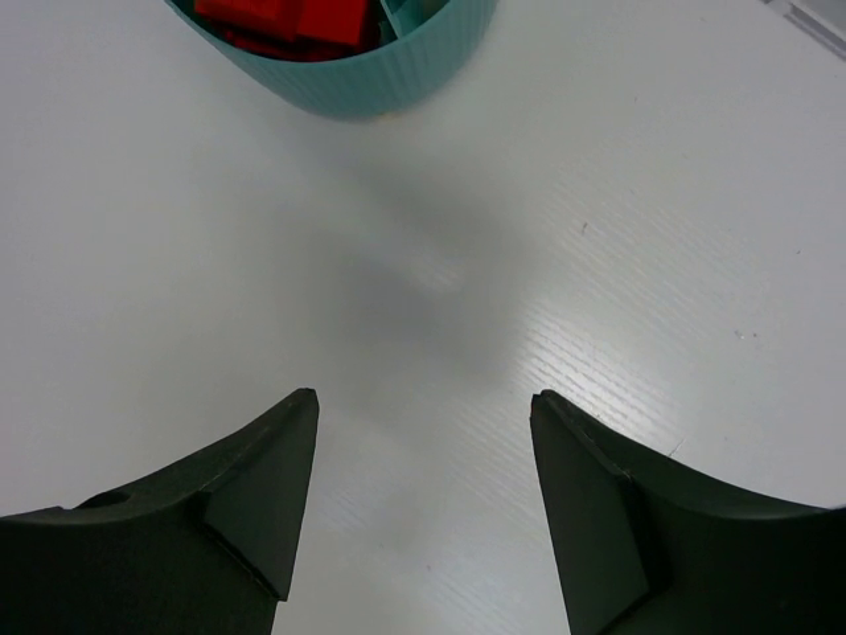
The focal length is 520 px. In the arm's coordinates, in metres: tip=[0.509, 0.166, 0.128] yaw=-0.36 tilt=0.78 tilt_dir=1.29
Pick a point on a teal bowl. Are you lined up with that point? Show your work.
Teal bowl: pixel (377, 82)
Where the gripper would land if it went straight down: (444, 344)
Error right in the image ≈ -0.024 m
Error up in the image ≈ 0.116 m
Image right, in the arm's axes = (cos(yaw), sin(yaw)) = (cos(-0.36), sin(-0.36)) = (0.936, -0.352)
Image up, in the arm's axes = (-sin(yaw), cos(yaw)) = (0.352, 0.936)
Move = error right * image right + error up * image up = -0.024 * (0.936, -0.352) + 0.116 * (0.352, 0.936) = (0.018, 0.117) m
Goal = tip + move = (0.509, 0.166) + (0.018, 0.117) = (0.527, 0.283) m
Distance to move = sqrt(0.018^2 + 0.117^2) = 0.118 m
Lined up (within 0.02 m)? 0.118 >= 0.02, so no
